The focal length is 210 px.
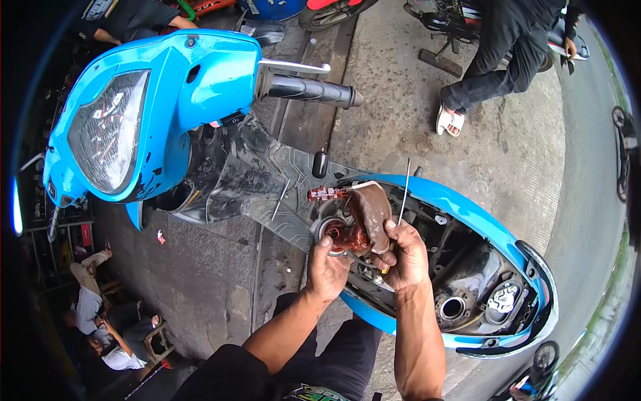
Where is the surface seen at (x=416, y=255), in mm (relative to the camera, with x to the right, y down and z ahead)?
(122, 79, 266)

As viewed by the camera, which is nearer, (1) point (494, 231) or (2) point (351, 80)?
(1) point (494, 231)

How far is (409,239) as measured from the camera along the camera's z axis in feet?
0.891

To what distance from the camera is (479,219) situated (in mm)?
415

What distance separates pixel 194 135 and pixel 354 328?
76.7cm

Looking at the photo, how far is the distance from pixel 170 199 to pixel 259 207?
1.381 ft

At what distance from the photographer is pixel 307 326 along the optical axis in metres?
0.322

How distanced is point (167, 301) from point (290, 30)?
2359 mm

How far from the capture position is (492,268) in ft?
1.216

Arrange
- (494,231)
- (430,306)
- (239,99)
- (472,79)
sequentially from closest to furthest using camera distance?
1. (239,99)
2. (430,306)
3. (494,231)
4. (472,79)

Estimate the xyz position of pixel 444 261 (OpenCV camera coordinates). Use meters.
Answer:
(0.315, 0.171, 0.487)

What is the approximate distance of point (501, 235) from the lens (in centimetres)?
38.7

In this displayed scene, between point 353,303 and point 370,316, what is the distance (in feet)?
0.197

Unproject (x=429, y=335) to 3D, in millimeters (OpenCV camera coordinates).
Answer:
(161, 220, 250)

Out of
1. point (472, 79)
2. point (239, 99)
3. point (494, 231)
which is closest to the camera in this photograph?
point (239, 99)

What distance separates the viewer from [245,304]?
1.144 metres

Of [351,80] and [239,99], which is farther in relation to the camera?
[351,80]

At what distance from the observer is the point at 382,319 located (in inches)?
18.36

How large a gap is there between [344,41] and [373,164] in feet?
2.776

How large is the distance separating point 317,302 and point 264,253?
35.44 inches

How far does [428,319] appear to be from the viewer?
26.1cm

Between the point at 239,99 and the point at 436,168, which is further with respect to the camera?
the point at 436,168

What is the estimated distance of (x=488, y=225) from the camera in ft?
1.320
